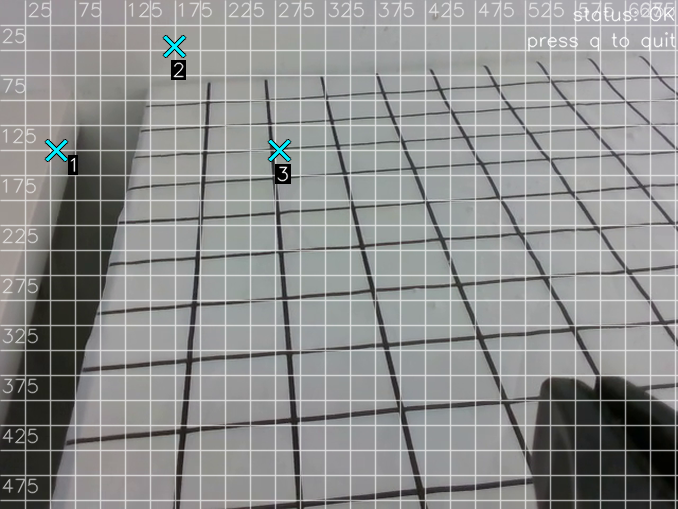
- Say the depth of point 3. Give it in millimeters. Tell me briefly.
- 479 mm.
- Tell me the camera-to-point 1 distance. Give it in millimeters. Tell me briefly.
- About 477 mm from the camera.
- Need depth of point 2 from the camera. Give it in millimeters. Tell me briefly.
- Around 530 mm.
